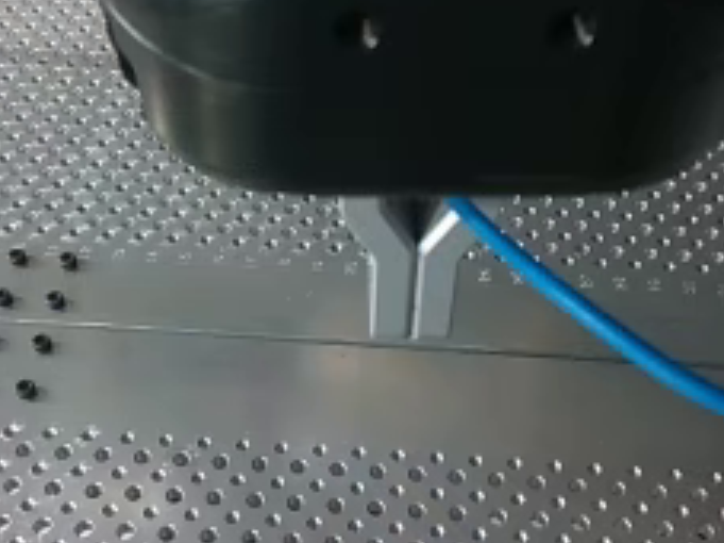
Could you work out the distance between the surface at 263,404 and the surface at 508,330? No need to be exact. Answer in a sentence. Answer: The segment joining the surface at 263,404 and the surface at 508,330 has a length of 146mm.
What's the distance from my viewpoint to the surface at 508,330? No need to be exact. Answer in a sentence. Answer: The surface at 508,330 has a depth from the camera of 552mm.
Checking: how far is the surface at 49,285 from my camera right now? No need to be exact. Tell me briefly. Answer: The surface at 49,285 appears at a camera distance of 560mm.
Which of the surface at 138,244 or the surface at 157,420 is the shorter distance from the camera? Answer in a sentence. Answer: When the surface at 138,244 and the surface at 157,420 are compared by distance to the camera, the closer is the surface at 157,420.
